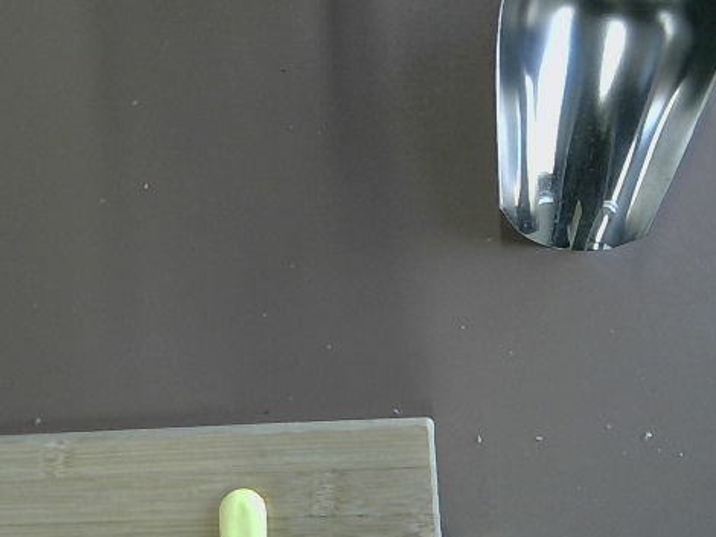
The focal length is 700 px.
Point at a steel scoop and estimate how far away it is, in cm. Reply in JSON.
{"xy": [614, 82], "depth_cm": 31.5}
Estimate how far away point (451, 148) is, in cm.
34.4
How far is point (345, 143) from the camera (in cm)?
34.8
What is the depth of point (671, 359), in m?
0.336
